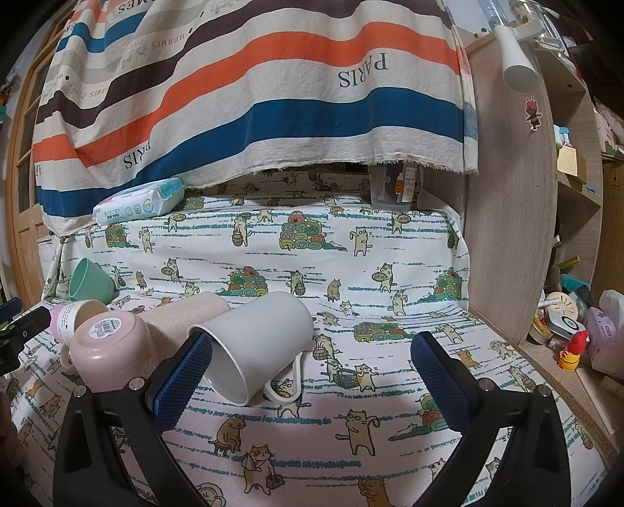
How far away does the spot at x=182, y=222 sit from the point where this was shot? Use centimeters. 37.5 cm
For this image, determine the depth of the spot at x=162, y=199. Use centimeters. 37.0 cm
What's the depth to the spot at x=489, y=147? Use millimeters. 287 mm
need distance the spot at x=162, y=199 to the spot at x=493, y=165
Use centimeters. 58.5 cm
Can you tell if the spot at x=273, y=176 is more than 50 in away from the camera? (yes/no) no
